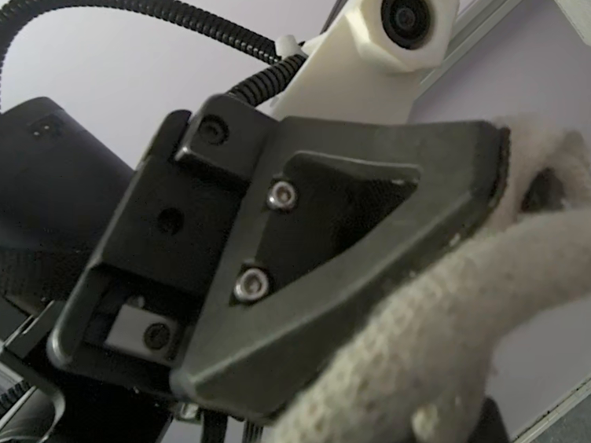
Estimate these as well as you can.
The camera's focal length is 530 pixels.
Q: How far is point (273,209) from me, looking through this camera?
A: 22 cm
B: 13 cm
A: B
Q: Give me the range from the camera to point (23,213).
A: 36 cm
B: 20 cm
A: B
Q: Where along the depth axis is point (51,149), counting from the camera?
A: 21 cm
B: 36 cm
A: A
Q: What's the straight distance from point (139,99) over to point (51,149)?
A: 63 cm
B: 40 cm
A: B
